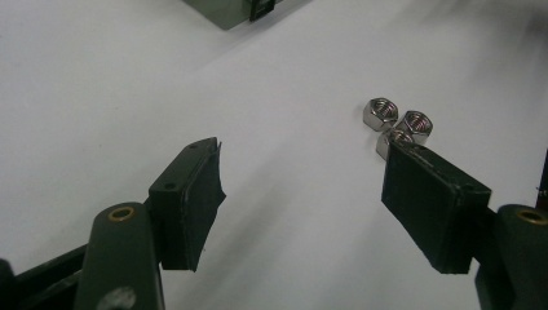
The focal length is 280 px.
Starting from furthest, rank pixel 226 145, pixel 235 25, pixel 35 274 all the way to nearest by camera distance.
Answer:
pixel 235 25, pixel 226 145, pixel 35 274

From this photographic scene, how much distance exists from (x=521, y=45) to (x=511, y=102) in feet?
0.32

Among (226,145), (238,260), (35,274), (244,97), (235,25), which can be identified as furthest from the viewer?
(235,25)

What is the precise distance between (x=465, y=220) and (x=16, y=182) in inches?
7.46

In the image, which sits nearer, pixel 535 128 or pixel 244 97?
pixel 244 97

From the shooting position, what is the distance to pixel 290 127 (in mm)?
186

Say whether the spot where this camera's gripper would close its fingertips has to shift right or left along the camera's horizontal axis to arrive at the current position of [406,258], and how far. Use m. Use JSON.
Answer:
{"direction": "right", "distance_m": 0.063}

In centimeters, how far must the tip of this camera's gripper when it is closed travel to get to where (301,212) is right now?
5.5

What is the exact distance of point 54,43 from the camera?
19.0 cm

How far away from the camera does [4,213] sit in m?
0.13

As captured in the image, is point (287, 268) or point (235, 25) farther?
point (235, 25)

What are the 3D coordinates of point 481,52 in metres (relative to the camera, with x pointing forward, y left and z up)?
(0.272, -0.203, 0.101)

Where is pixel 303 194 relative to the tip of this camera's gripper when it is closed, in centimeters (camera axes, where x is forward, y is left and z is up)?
(5.1, -0.7, -2.1)

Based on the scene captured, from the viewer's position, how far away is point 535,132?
22.6cm

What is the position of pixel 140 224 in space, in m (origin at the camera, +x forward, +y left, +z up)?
(0.067, 0.032, -0.017)

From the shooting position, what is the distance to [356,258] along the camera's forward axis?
149 mm

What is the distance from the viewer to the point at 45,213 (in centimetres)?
13.4

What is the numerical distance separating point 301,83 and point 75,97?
14.8 centimetres

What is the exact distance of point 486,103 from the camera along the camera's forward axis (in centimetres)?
23.4

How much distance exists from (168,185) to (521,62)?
1.152 ft

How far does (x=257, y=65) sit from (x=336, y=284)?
0.16 meters

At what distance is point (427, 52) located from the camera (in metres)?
0.26

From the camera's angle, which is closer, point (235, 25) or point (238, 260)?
point (238, 260)

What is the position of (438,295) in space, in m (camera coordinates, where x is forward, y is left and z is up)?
(0.147, -0.087, -0.074)

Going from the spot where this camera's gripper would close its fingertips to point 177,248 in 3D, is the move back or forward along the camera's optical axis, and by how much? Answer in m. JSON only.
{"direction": "back", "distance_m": 0.038}

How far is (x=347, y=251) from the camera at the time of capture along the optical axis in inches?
5.92
